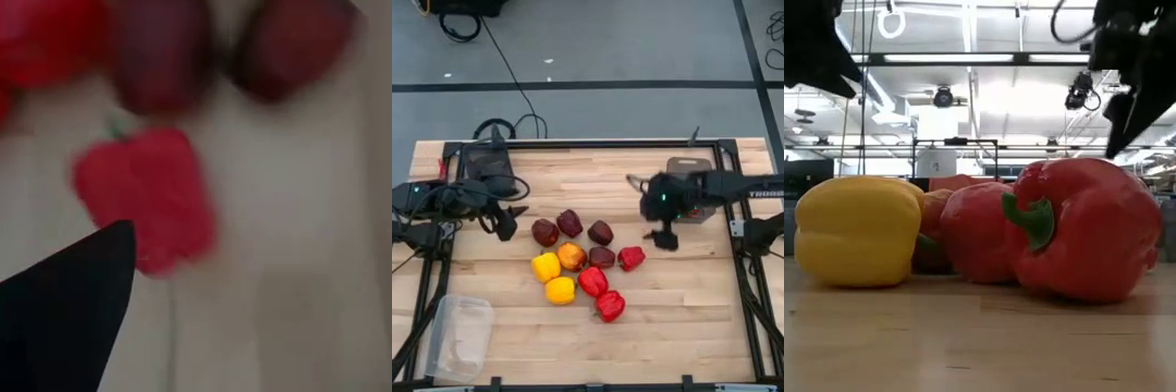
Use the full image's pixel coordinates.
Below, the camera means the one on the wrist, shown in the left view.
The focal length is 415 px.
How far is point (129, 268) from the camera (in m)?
0.102
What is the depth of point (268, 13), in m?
0.202
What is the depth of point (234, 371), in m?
0.226
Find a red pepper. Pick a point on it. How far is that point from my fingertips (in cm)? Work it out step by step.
Where the fingertips would meet: at (272, 236), depth ≈ 10.9 cm
Red pepper: at (145, 193), depth ≈ 18.8 cm
Forward = object depth − fingertip depth = 18.8 − 10.9 = 7.9 cm
Right of the fingertips ≈ -5.0 cm
Down from the fingertips ≈ -0.6 cm
Distance = √(forward² + right² + down²) = √(7.9² + (-5.0)² + (-0.6)²) = 9.4 cm
